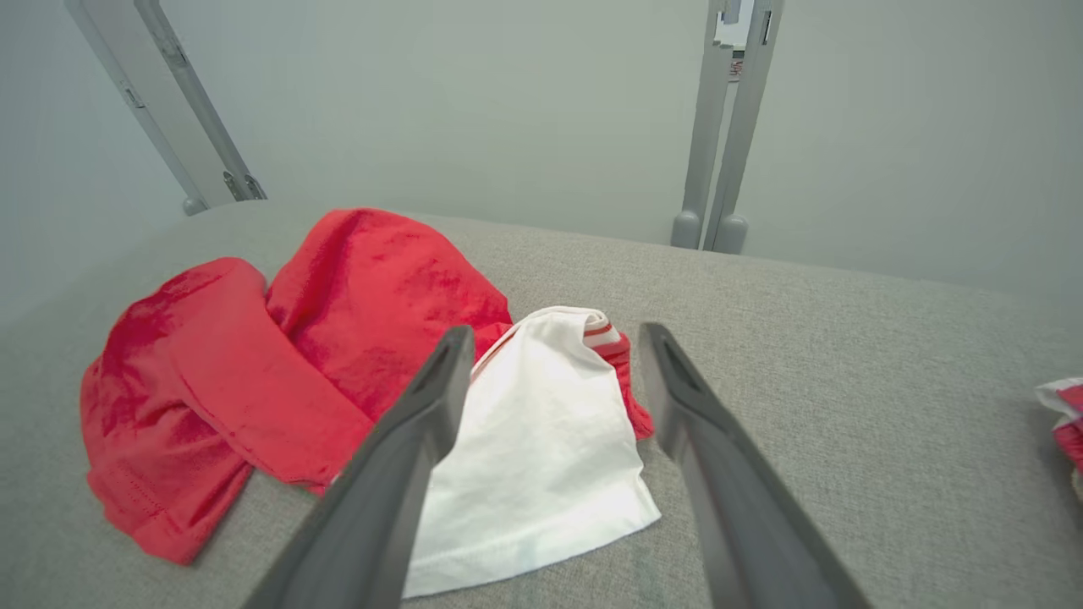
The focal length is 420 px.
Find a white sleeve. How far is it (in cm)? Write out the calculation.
Position in the image: (541, 440)
Edge pixels: (485, 352), (542, 567)
Size in the image = √((542 - 485)² + (567 - 352)²) = 222 px
Physical size ≈ 9.9 cm
Depth = focal length · physical size / size in the image = 420 · 9.9 / 222 = 18.7 cm
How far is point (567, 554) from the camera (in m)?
0.184
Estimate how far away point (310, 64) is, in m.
0.717
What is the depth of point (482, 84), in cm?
63.7
